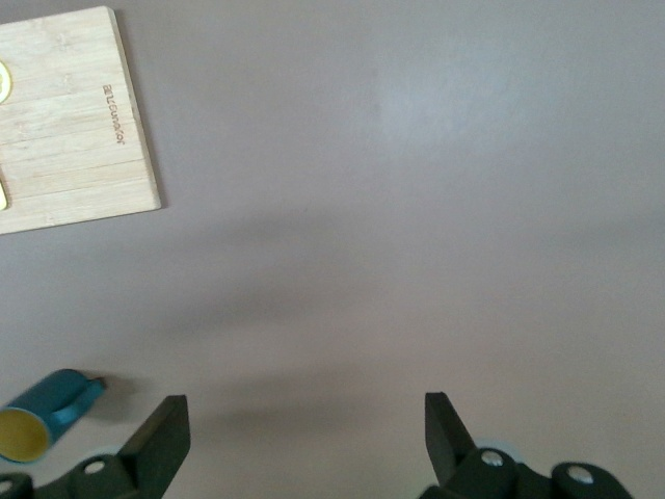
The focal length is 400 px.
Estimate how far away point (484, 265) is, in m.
0.52
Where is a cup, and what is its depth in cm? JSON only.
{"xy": [42, 417], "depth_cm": 48.7}
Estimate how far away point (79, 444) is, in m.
0.61
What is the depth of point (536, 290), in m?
0.53
